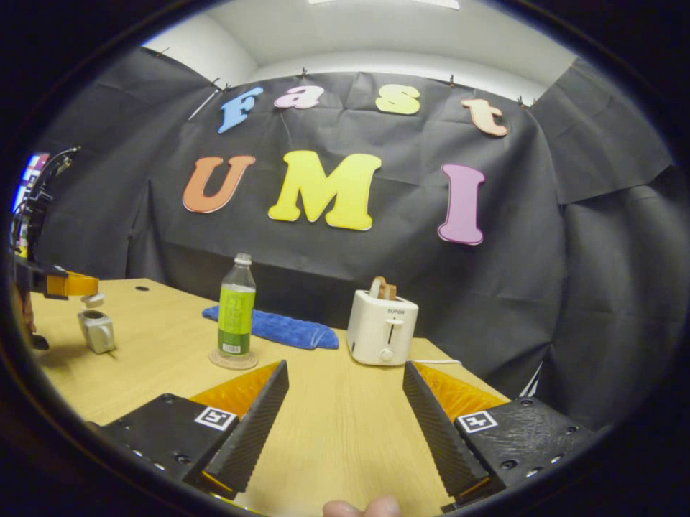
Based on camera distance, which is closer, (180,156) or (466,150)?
(466,150)

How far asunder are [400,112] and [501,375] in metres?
1.212

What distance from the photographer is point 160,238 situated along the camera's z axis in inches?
29.44

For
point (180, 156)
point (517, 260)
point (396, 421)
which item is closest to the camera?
point (396, 421)

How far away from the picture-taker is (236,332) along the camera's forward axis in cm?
33.7

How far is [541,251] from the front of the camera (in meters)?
0.577

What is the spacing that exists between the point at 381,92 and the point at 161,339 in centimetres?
125.4

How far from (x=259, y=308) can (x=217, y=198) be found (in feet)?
1.600

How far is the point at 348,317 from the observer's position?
26.84 inches

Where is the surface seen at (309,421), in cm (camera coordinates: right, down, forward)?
(-4.7, 23.7, 22.4)

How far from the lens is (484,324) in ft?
1.993

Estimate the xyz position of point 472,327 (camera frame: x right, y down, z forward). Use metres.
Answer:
(0.399, 0.245, 0.616)

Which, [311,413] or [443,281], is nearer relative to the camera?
[311,413]

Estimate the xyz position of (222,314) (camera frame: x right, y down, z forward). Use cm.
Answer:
(-20.5, 10.4, 33.7)

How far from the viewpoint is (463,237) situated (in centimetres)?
62.6

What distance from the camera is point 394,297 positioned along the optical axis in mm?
524

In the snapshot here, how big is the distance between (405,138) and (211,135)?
892 mm

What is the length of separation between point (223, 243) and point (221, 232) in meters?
0.047

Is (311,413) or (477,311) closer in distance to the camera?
(311,413)

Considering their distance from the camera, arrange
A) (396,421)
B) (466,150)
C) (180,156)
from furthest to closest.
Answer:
1. (180,156)
2. (466,150)
3. (396,421)

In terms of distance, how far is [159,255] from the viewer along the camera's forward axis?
74.0 cm

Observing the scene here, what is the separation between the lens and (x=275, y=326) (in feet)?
1.827

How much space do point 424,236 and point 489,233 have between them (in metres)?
0.223
